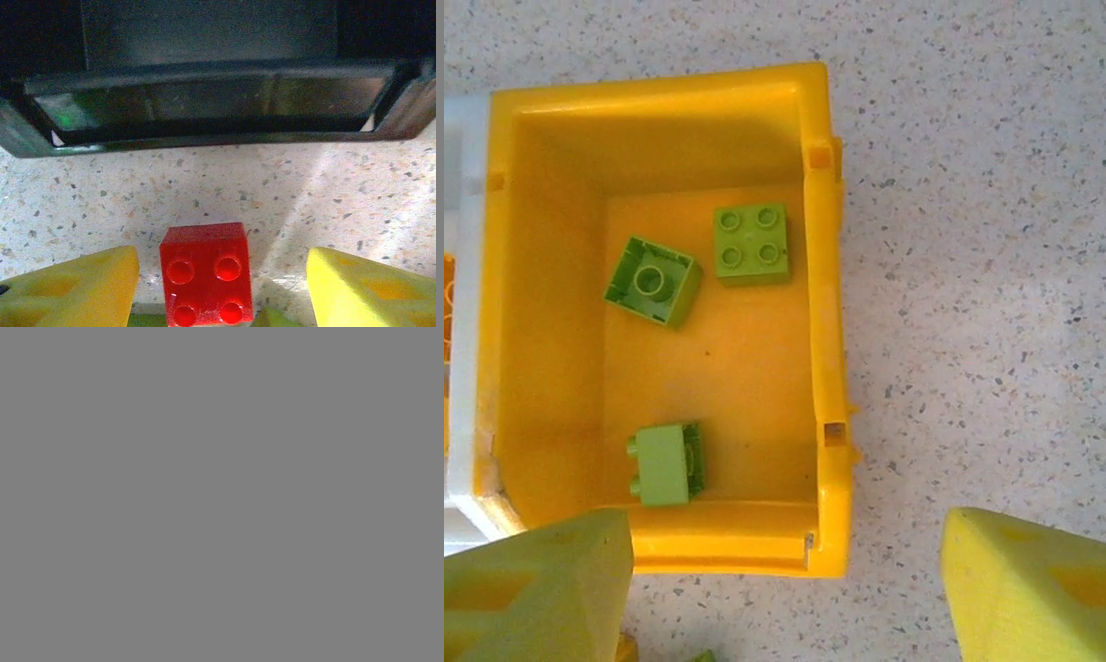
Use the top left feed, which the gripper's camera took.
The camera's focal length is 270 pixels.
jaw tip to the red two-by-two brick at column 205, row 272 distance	0.3 inches
